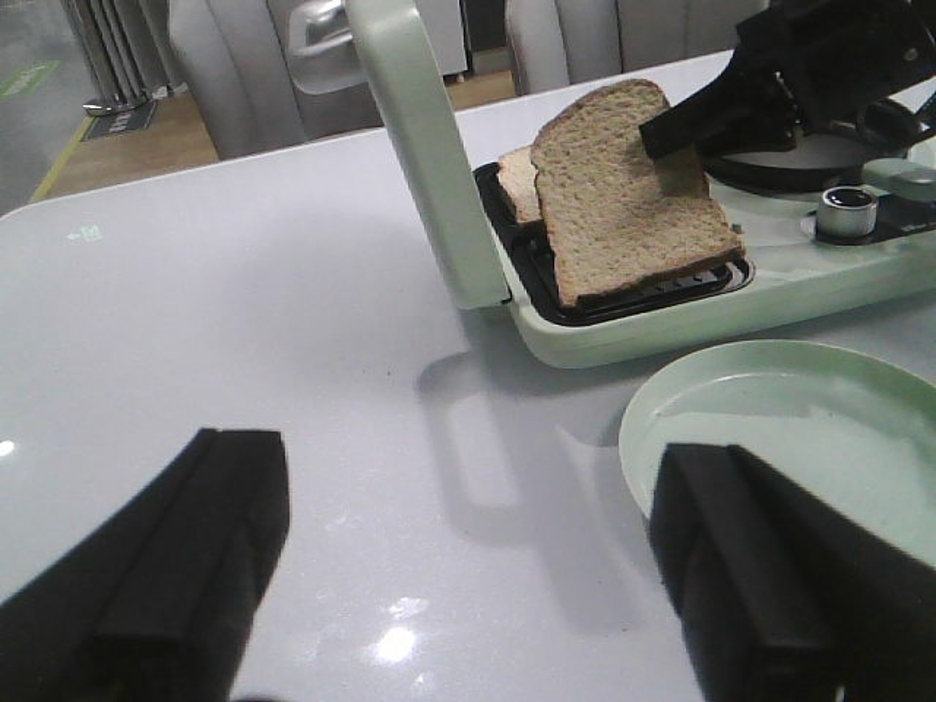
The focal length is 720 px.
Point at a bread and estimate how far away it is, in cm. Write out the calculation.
Position in the image: (632, 220)
Edges: (601, 88), (653, 282)
Span in pixels = sqrt((653 - 601)^2 + (282 - 88)^2) = 201 px
True span: about 13.1 cm
Depth = focal length * true span / span in pixels = 720 * 13.1 / 201 = 46.9 cm
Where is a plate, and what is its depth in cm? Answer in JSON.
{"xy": [837, 417], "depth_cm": 40.7}
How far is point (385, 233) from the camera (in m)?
0.67
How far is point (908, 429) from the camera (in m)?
0.39
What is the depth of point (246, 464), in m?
0.10
